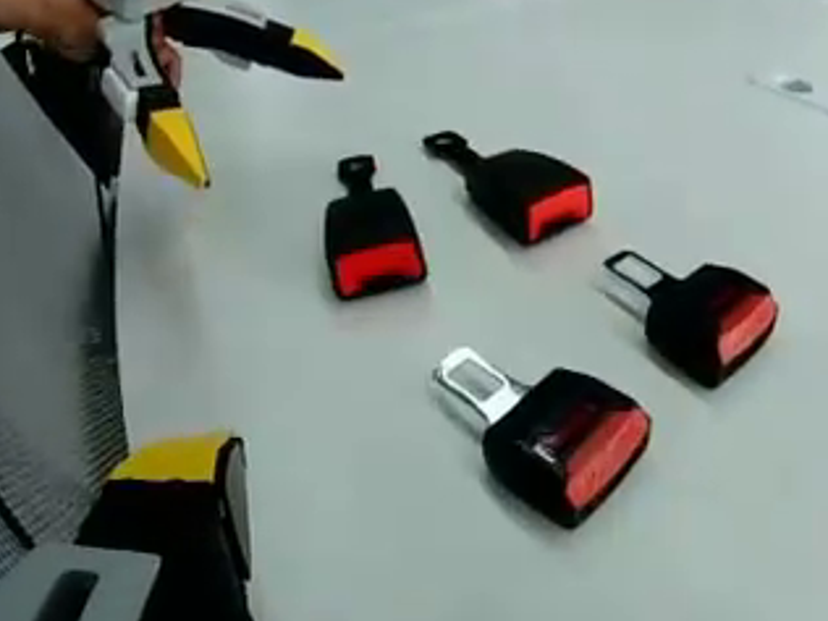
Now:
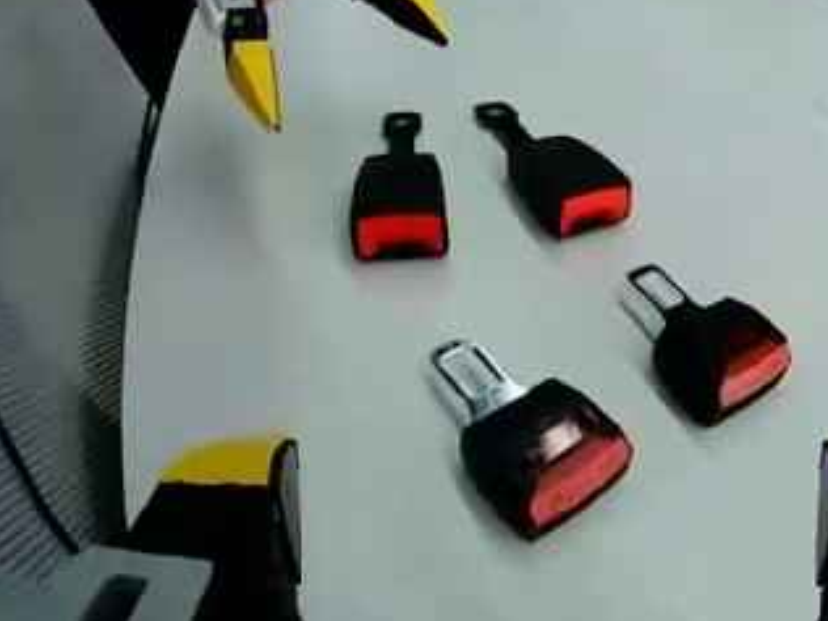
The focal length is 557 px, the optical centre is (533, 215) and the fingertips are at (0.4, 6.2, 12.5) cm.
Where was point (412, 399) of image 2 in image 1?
[422, 416]
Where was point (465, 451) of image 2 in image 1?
[487, 456]
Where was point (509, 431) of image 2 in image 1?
[526, 426]
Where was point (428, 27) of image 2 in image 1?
[324, 68]
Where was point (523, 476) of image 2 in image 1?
[553, 464]
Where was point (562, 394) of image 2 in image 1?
[572, 381]
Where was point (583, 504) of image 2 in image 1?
[616, 479]
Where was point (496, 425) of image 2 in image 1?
[512, 424]
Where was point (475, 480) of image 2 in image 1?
[503, 481]
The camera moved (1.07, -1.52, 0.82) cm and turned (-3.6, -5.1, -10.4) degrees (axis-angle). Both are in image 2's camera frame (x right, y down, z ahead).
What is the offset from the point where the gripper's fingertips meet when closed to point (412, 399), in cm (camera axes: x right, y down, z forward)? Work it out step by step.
In image 1: (422, 416)
Lens distortion: small
Corrected for the turn = (422, 416) rotated by (3.6, 5.1, 10.4) degrees = (444, 357)
Parallax in y = 357 - 399 = -42 px
Pixels from centre = 357 - 215 = 142 px
Depth = (focal length * move down - pixels from centre * move ahead) / parallax = (557 * (-1.52) - 142 * 0.82) / (-42) = (-846.64 - 116.44) / (-42) = -963.08 / (-42) = 22.9 cm
Right of the camera: about -5.3 cm
Down from the camera: about 8.0 cm
Offset = (right, down, depth) - fingertips = (-5.3, 8.0, 22.9) - (0.4, 6.2, 12.5) = (-5.7, 1.8, 10.4) cm
Between the fingers? no
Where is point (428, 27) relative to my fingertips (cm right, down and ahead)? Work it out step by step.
In image 1: (324, 68)
Lens distortion: too large to triangulate
Depth by eye: about 30.7 cm
Right of the camera: about -6.1 cm
Down from the camera: about -10.9 cm
Offset = (right, down, depth) - fingertips = (-6.1, -10.9, 30.7) - (0.4, 6.2, 12.5) = (-6.5, -17.1, 18.2) cm
Between the fingers? no
